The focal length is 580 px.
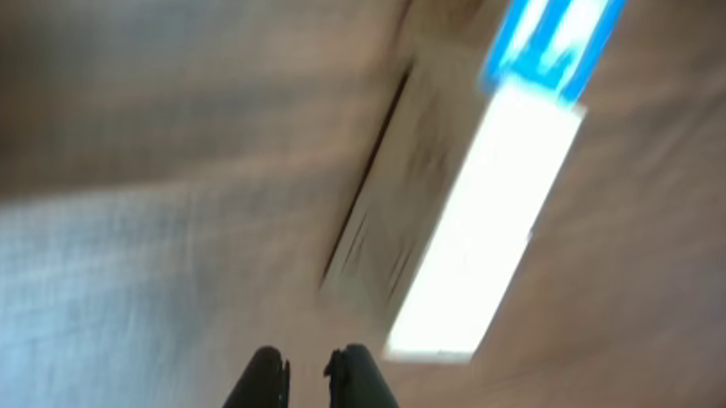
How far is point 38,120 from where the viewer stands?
3.90 inches

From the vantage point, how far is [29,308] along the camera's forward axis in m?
0.111

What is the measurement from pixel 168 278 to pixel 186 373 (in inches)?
1.07

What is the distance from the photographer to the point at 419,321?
0.429 feet

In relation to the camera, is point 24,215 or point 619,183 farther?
point 619,183

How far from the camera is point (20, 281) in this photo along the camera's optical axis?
0.353 feet

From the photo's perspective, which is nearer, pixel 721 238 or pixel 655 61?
pixel 655 61

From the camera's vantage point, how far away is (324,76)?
12.9 centimetres

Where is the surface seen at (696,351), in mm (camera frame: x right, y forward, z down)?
(156, 295, 69)

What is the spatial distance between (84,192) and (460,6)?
9.7 centimetres

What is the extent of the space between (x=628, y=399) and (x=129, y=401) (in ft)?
0.743

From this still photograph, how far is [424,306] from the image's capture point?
130 mm

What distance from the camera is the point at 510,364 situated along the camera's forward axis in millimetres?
213

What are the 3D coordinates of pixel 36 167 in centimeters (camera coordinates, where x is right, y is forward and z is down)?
(-6.1, 10.2, -0.7)

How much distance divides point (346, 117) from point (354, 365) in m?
0.068

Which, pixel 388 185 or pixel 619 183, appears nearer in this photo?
pixel 388 185

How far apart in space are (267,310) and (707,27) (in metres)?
0.174

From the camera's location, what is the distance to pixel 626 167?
0.208 metres

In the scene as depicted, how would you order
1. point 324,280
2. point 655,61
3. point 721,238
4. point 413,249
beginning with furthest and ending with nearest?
point 721,238 → point 655,61 → point 324,280 → point 413,249

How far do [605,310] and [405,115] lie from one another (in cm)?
14.0

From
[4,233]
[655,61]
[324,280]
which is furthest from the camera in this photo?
[655,61]

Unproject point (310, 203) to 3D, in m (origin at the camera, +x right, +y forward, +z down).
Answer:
(-0.013, 0.140, 0.000)

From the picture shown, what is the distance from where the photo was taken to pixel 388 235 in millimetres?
135
